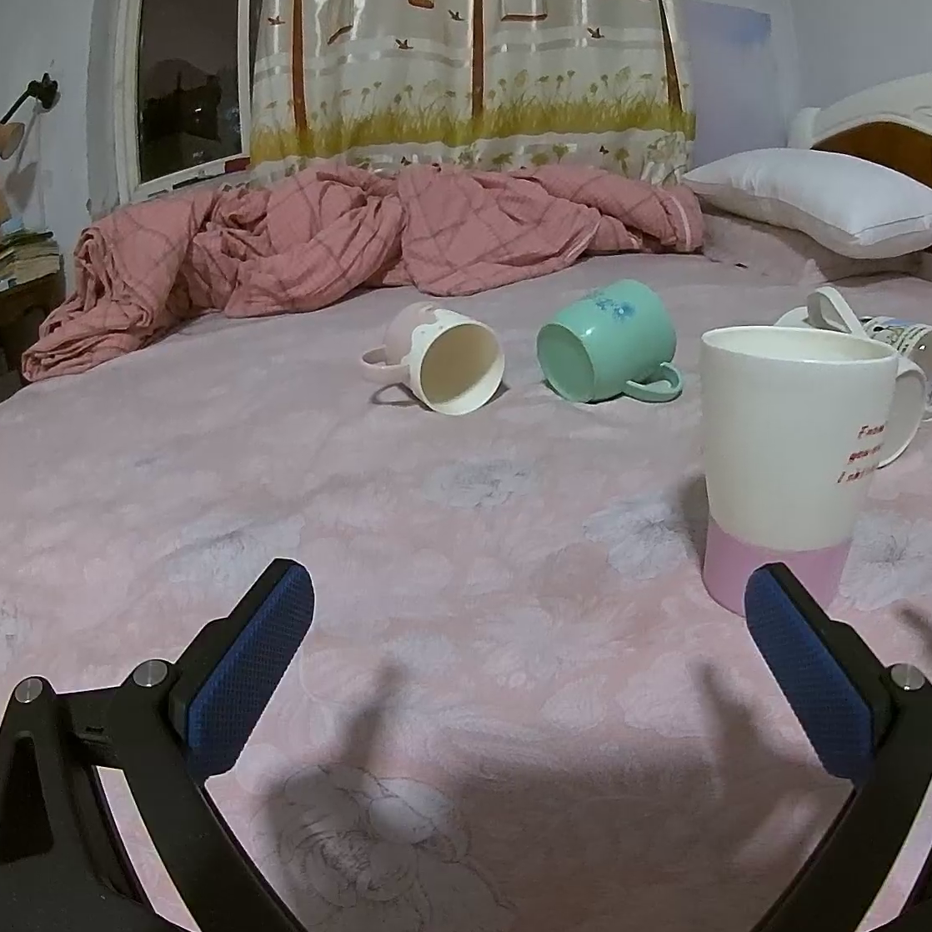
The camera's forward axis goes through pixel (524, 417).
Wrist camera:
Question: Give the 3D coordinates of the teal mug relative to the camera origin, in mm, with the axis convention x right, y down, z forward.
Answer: (65, -53, 390)

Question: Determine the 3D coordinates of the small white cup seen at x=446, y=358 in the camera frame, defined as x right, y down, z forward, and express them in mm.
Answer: (-64, -47, 416)

